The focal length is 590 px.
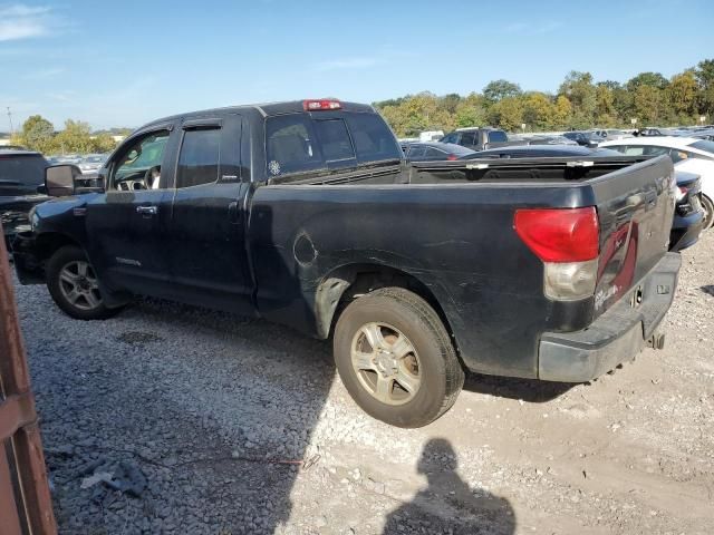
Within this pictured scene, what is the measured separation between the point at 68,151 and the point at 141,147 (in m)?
47.5

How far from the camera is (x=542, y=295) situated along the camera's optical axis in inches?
115

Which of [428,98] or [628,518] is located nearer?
[628,518]

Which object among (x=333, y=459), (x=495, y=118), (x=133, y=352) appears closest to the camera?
(x=333, y=459)

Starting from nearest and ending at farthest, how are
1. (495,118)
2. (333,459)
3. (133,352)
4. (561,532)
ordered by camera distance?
1. (561,532)
2. (333,459)
3. (133,352)
4. (495,118)

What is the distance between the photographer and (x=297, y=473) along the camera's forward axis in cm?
332

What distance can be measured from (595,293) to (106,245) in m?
4.17

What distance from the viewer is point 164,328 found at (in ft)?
18.7

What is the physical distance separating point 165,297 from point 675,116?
67.6 metres

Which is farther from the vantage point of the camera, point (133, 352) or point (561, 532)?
point (133, 352)

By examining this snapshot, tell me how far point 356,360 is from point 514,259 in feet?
4.41

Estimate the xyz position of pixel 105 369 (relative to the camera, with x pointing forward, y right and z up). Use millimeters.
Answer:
(4723, -2011, -816)

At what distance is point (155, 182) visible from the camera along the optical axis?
5129 millimetres

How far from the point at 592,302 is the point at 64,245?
5032 millimetres

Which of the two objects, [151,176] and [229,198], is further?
[151,176]

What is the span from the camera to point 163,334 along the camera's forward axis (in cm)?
552

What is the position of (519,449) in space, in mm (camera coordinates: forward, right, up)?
(3508, 964, -1083)

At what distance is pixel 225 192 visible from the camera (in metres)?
4.27

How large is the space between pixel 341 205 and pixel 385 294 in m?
0.61

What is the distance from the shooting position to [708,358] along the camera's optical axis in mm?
4570

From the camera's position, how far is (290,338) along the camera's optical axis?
5262 mm

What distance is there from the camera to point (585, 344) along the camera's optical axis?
115 inches

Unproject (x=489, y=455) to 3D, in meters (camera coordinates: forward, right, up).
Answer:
(3.47, 0.78, -1.10)
